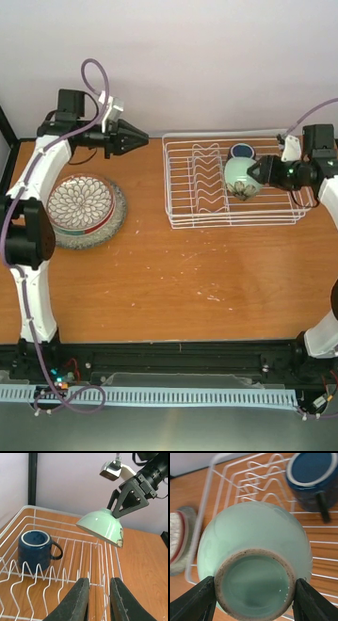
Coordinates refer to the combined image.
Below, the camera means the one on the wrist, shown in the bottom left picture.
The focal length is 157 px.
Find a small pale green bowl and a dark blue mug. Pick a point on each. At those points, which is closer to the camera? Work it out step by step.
Small pale green bowl: pixel (100, 523), depth: about 31.8 cm
Dark blue mug: pixel (34, 550), depth: about 37.9 cm
Compare the depths: 31.8 < 37.9
Closer: small pale green bowl
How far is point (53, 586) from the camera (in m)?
0.425
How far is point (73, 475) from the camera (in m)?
0.743
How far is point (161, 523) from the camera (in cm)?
85.2
